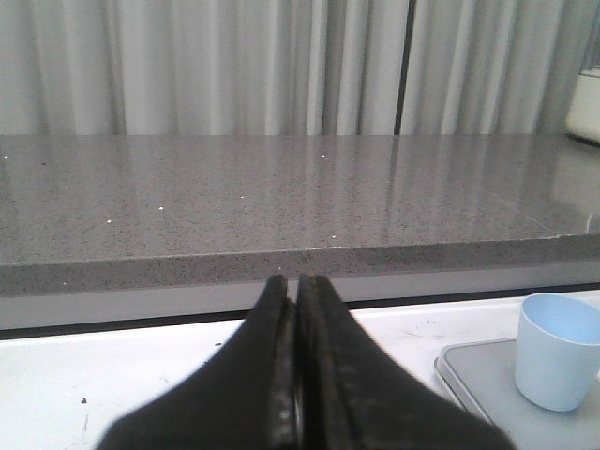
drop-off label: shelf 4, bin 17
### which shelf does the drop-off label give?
The label says shelf 4.

### Give me the range from the camera to the grey counter at column 282, row 196.
roughly 73.6 cm

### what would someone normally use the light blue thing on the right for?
holding drinks

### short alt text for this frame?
wrist view of a work surface by a speckled counter

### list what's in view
A light blue cup, a flat grey item under it, a white surface, a speckled grey-brown slab, pale vertical panels behind, and the dark blurry gripper in front.

